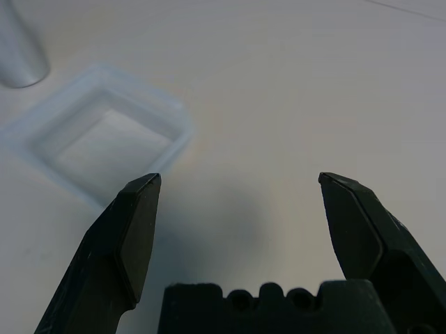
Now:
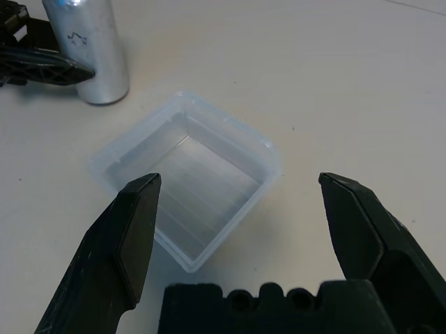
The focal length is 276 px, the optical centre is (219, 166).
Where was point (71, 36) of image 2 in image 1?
out of view
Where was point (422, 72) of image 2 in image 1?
[331, 39]
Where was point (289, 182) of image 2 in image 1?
[208, 142]
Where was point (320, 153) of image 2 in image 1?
[238, 114]
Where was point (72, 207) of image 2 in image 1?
out of view
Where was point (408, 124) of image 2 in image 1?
[317, 84]
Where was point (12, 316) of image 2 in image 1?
out of view
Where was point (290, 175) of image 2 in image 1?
[209, 135]
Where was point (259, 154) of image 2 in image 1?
[180, 119]
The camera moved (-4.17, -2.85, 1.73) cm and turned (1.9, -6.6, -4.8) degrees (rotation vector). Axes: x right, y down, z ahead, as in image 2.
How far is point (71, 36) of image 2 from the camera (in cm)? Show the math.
In image 1: out of view, so can't triangulate
Estimated depth: about 25.1 cm
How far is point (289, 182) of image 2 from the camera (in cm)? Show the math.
In image 1: (208, 142)
Lens distortion: small
Without the rotation = (208, 142) rotated by (-1.9, 6.6, 4.8) degrees = (241, 152)
Parallax in x = 241 - 289 = -48 px
Pixels from centre = 241 - 219 = 22 px
Depth = (focal length * move right - pixels from centre * move ahead) / parallax = (276 * (-4.17) - 22 * 1.73) / (-48) = (-1150.92 - 38.06) / (-48) = -1188.98 / (-48) = 24.8 cm
